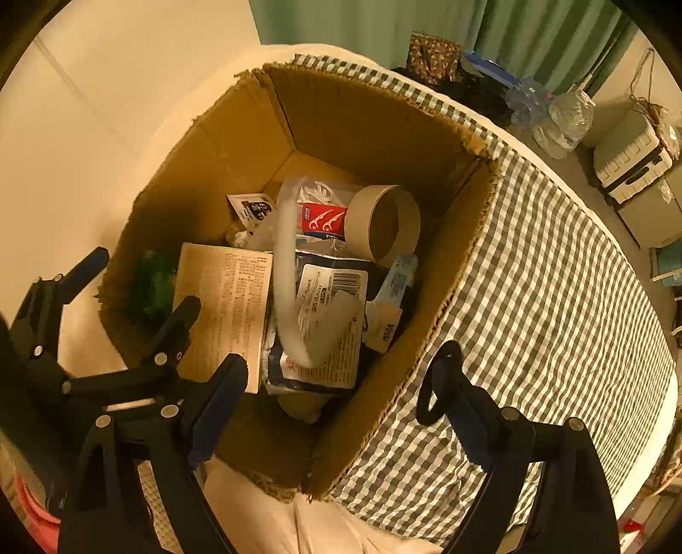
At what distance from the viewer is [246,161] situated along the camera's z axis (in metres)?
0.235

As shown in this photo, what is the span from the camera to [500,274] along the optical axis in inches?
9.92

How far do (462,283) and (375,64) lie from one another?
1.114 feet

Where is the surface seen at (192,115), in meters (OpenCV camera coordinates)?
(-0.226, -0.255, 0.289)

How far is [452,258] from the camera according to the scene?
154 mm

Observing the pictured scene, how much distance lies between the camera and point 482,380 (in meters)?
0.248

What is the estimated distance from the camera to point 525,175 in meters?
0.259

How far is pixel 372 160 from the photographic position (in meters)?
0.236

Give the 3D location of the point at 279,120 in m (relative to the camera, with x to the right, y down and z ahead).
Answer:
(-0.067, -0.173, 0.234)

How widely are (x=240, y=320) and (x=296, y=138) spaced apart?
21.4cm

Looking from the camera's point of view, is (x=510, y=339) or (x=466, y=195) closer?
(x=466, y=195)

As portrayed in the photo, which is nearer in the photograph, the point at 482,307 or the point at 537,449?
the point at 537,449

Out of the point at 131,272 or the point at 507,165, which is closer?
the point at 131,272

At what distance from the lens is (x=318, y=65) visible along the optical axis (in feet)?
0.939

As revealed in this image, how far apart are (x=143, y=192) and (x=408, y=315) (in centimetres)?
22.6

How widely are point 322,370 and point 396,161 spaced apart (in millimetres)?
192

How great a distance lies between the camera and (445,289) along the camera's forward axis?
5.49 inches
